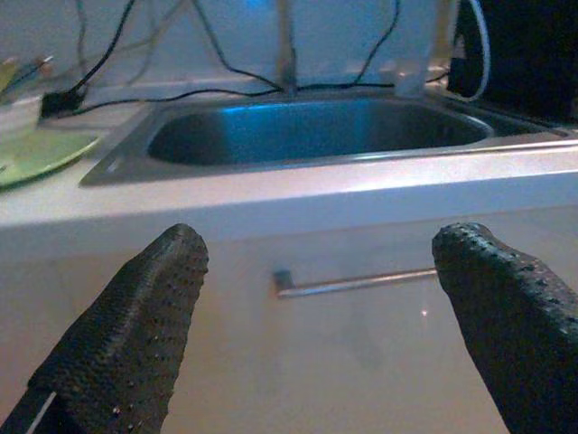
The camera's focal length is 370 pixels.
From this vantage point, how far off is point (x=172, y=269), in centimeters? Maybe 8.0 cm.
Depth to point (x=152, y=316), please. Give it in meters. Approximately 0.070 m.
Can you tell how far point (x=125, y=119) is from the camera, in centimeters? 58.5 cm from the camera.
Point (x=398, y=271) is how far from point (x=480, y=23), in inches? Estimated: 18.4 in.
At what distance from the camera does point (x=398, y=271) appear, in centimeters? It's about 33.6 cm away.
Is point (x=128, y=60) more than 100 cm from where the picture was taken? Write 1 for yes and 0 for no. 0
